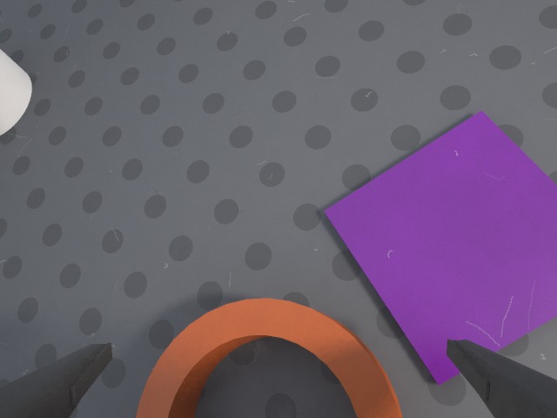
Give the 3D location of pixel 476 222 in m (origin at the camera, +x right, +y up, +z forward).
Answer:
(0.083, -0.006, 0.166)

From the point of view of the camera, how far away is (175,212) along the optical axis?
213mm

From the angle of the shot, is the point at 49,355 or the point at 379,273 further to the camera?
the point at 49,355

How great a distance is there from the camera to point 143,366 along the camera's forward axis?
0.191 m

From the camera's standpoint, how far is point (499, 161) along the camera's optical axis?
171mm

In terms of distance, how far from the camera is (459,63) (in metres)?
0.195

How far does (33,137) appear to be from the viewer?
26.2 cm

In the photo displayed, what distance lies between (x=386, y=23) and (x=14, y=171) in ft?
0.808

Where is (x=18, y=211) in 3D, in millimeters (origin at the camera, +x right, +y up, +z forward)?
(-161, -1, 245)

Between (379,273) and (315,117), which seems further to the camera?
(315,117)

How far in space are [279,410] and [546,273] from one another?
12.0 centimetres

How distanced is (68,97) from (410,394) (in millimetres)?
266

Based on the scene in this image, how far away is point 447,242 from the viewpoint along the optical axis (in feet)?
0.545

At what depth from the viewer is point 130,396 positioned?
18.8 centimetres

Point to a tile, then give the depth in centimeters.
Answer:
(458, 242), 16.5 centimeters

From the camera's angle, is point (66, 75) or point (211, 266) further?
point (66, 75)

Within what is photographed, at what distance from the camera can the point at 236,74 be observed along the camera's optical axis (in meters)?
0.232

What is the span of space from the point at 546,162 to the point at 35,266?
0.876 feet
